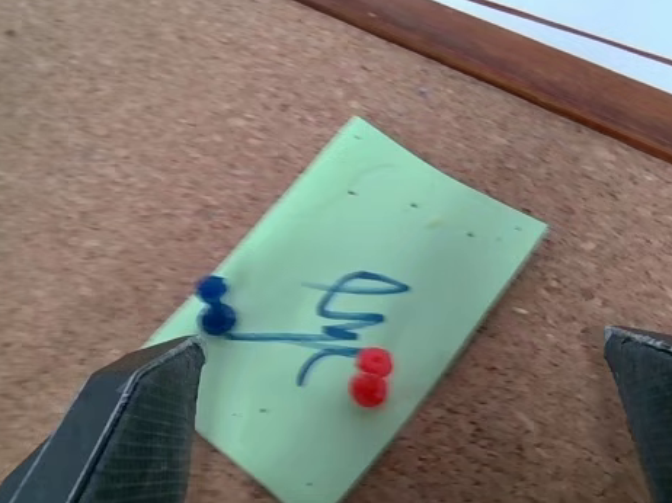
approx. length of the green note located at column 355, row 306: 7.9 cm.
